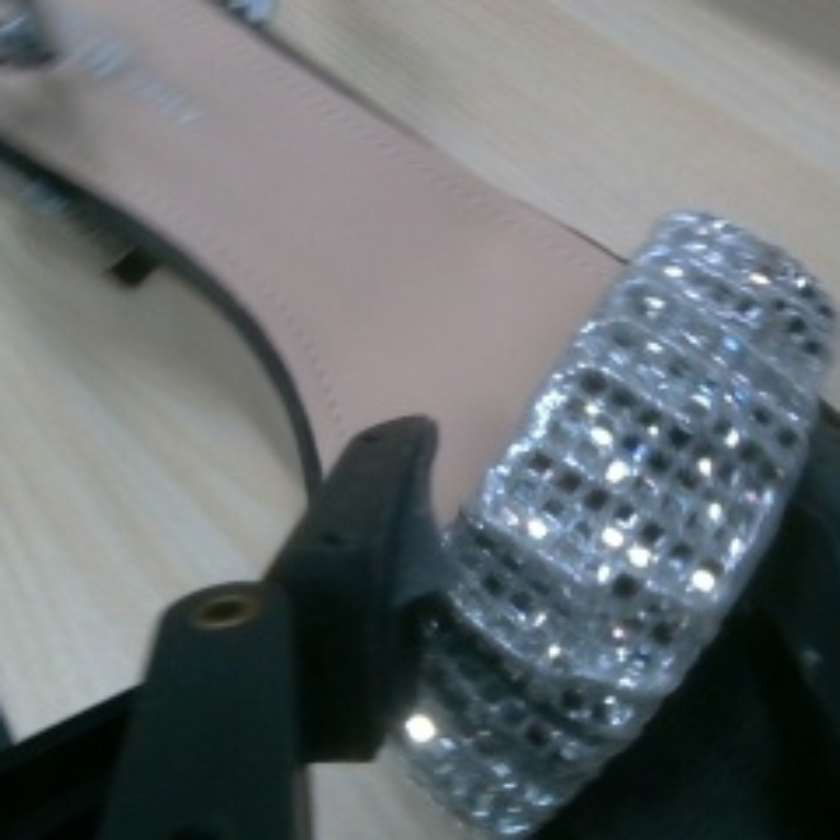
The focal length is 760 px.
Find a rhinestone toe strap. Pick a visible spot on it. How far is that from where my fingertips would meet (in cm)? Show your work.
Where the fingertips would meet: at (586, 478), depth ~ 11.2 cm
Rhinestone toe strap: at (663, 456), depth ~ 9.8 cm
Forward = object depth - fingertip depth = 9.8 - 11.2 = -1.4 cm
Right of the fingertips ~ 0.9 cm
Down from the fingertips ~ -0.4 cm
Straight-line distance = sqrt(forward**2 + right**2 + down**2) = sqrt((-1.4)**2 + 0.9**2 + (-0.4)**2) = 1.7 cm
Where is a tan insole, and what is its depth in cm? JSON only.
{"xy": [313, 225], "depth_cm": 16.8}
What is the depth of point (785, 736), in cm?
9.5
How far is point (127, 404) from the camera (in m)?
0.165
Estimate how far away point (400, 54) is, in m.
0.198
